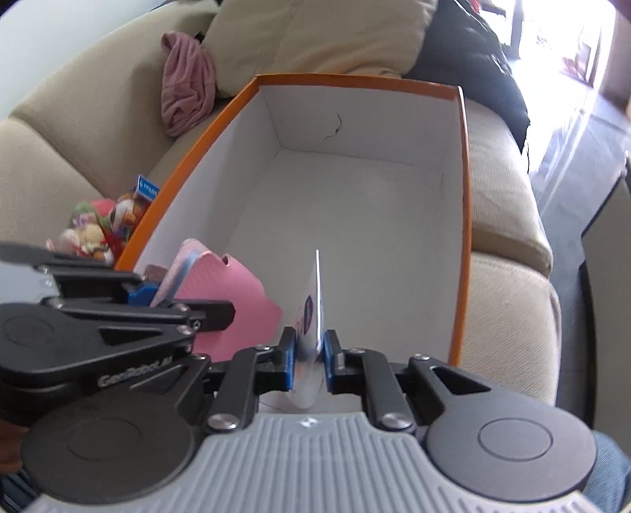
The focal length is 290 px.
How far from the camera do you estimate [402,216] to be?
293 millimetres

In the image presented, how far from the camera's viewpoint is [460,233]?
6.39 inches

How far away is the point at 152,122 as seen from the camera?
471 mm

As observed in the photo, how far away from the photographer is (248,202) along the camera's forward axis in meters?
0.331

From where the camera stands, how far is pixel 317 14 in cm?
37.1

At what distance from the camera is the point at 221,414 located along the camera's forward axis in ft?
0.186

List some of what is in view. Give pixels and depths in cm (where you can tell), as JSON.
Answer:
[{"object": "black garment", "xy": [473, 51], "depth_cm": 39.0}, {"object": "pink card holder", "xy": [233, 292], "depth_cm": 17.8}, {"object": "white tube", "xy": [314, 312]}, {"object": "orange-rimmed cardboard box", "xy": [465, 221], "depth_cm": 15.4}]

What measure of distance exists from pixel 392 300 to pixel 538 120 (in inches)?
62.38

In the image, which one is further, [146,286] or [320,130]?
[320,130]

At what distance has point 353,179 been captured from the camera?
32.8 centimetres

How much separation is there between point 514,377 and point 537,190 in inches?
37.27

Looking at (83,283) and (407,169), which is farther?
(407,169)

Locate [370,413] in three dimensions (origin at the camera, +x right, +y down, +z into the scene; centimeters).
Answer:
(1.3, 3.3, 6.0)

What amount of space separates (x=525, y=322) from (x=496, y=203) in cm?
15.0

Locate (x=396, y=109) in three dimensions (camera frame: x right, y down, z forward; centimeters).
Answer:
(8.8, -16.0, 26.2)

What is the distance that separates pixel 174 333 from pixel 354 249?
20.8 centimetres

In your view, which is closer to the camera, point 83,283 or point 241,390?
point 241,390

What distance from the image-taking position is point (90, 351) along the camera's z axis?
0.216 feet
